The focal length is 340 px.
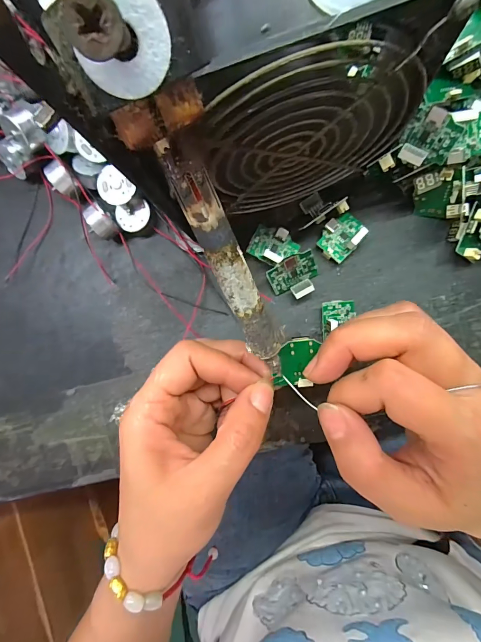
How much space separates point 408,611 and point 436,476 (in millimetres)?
138

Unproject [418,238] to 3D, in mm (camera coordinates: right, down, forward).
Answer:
(115, -53, 220)

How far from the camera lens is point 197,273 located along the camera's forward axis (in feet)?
0.757

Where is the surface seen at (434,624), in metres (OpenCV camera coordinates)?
(0.112, 0.175, 0.197)

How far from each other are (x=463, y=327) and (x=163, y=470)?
19.6 centimetres

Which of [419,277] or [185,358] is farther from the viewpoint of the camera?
[419,277]

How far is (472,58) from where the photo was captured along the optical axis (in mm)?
165

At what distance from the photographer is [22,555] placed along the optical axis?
48.4 cm

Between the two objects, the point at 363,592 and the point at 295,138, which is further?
the point at 363,592

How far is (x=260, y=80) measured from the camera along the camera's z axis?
0.108 m

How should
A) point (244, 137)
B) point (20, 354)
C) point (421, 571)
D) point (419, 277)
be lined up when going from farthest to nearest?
1. point (421, 571)
2. point (20, 354)
3. point (419, 277)
4. point (244, 137)

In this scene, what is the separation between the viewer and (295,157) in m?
0.164

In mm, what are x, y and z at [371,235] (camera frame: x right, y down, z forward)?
(85, -56, 223)

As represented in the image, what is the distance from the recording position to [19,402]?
0.244 meters

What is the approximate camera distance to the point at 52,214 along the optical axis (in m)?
0.239

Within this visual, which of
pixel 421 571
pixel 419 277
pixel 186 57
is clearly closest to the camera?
pixel 186 57

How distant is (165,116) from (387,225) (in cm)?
17.7

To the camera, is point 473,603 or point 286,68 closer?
point 286,68

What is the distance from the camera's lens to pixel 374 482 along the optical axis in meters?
0.135

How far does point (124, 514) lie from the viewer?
15.9 cm

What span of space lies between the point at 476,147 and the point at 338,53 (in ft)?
0.397

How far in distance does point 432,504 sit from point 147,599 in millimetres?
138
